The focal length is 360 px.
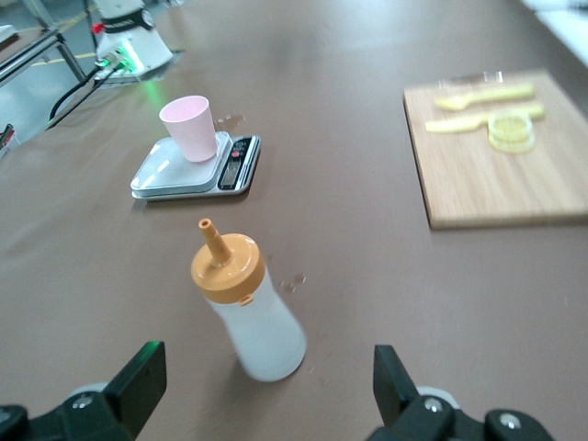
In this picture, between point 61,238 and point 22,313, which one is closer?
point 22,313

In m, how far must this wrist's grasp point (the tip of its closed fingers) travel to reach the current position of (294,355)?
0.20

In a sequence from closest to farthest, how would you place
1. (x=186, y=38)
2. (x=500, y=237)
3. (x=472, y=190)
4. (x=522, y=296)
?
(x=522, y=296), (x=500, y=237), (x=472, y=190), (x=186, y=38)

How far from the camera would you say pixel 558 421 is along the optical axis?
0.29 metres

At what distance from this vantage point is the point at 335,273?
0.43 metres

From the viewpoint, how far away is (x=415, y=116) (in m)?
0.59

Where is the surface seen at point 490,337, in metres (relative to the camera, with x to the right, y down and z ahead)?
(0.190, 0.113, 0.346)

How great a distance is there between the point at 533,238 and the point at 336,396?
0.952 feet

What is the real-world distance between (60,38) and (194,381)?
1.96m

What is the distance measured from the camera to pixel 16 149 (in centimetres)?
83.1

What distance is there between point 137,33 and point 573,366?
111.6 centimetres

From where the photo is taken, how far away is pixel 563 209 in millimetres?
413

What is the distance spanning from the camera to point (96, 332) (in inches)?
17.26

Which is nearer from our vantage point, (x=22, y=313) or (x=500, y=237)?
(x=500, y=237)

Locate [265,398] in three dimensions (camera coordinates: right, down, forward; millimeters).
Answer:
(-31, 173, 348)

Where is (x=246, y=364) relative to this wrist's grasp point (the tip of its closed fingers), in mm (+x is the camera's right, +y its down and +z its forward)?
(-37, 78, 180)

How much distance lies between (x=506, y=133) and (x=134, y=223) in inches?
22.81

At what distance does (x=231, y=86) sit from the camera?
2.776 ft

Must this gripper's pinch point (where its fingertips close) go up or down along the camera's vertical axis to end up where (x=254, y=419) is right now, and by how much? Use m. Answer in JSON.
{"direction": "down", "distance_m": 0.128}

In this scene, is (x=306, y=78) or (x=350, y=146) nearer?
(x=350, y=146)

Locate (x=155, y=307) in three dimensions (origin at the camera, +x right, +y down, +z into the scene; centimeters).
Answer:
(-17.8, 10.7, 44.7)

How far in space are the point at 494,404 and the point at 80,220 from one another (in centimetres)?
63.4

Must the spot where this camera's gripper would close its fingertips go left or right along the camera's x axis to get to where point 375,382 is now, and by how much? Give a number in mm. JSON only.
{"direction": "right", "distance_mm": 43}

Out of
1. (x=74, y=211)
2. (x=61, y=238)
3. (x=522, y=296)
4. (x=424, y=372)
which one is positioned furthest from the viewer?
(x=74, y=211)

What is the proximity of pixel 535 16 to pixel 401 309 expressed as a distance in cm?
81.8

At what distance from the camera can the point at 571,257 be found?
0.39m

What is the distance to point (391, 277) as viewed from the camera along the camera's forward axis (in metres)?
0.41
